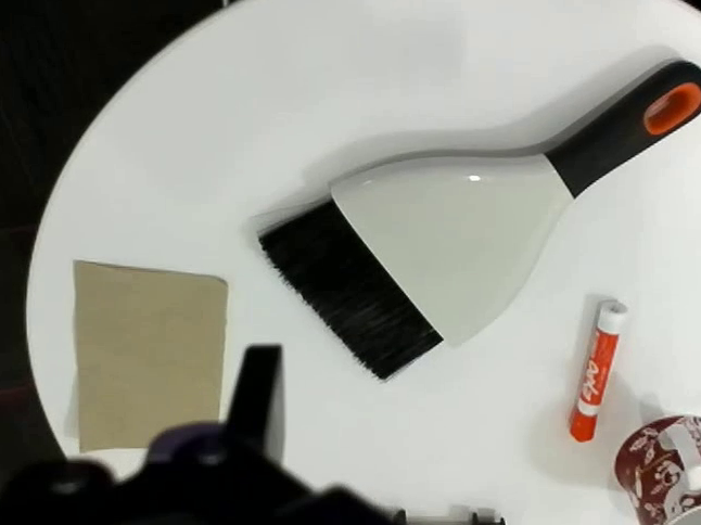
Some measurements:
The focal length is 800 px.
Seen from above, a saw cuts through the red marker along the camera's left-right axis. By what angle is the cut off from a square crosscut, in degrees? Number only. 6
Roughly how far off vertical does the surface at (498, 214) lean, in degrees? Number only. 86
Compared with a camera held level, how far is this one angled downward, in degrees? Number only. 61
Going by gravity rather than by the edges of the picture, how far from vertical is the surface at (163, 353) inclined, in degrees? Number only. 89
